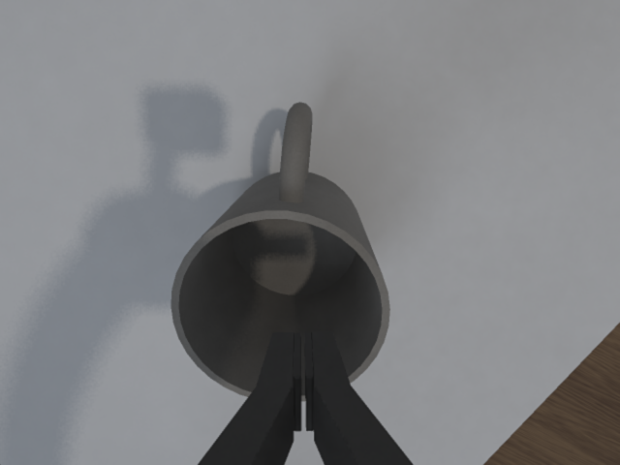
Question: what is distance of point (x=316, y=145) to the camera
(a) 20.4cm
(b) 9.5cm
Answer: (a)

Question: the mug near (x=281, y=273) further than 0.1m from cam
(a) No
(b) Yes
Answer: (b)

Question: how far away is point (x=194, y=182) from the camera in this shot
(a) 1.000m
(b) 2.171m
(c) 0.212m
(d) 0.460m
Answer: (c)

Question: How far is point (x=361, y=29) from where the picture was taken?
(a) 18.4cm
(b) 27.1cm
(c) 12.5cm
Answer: (a)

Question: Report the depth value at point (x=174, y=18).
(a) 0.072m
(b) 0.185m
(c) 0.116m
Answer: (b)

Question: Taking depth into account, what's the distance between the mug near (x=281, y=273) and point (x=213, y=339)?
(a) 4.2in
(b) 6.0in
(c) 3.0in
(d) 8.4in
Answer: (c)

